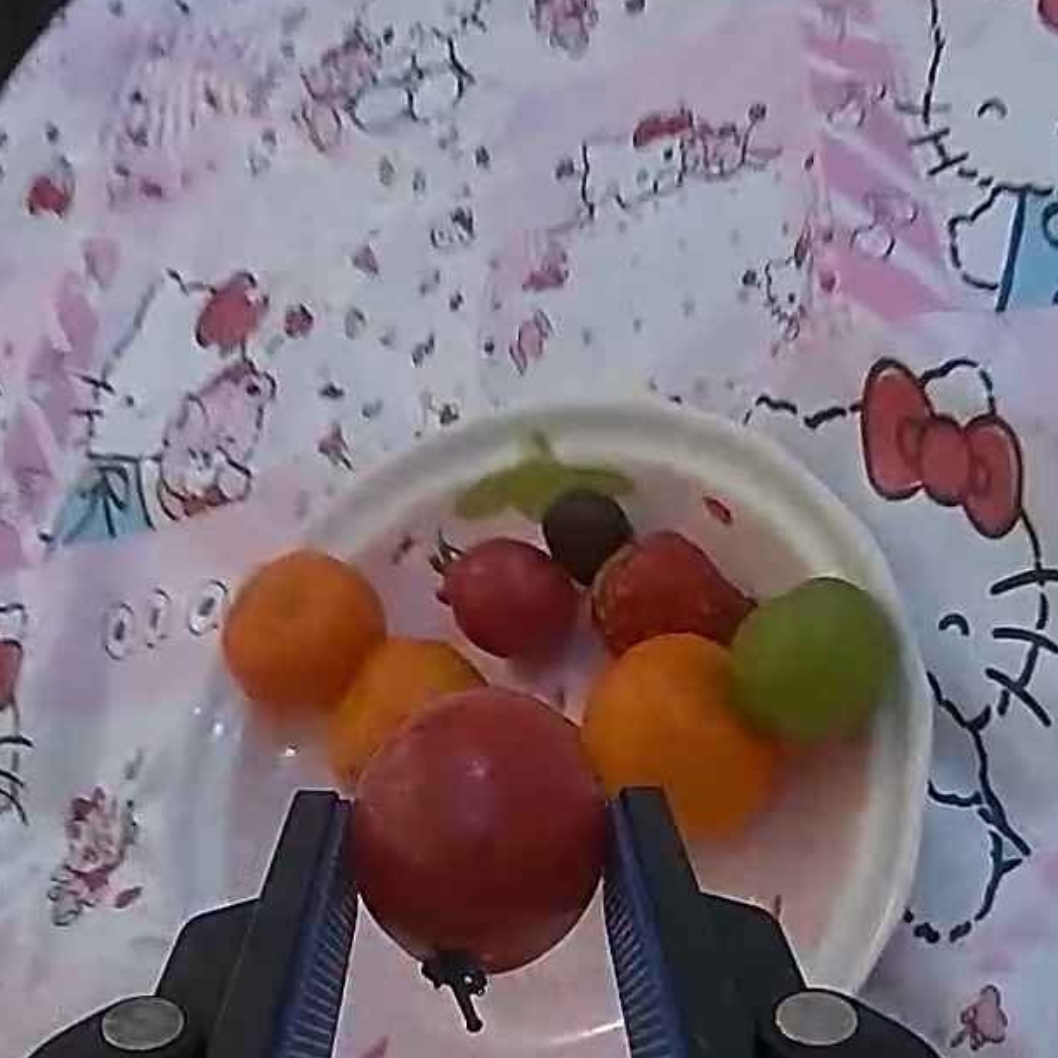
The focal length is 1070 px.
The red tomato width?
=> 0.028 m
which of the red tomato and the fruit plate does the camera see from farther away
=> the fruit plate
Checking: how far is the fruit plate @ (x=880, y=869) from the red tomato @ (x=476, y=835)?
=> 0.118 m
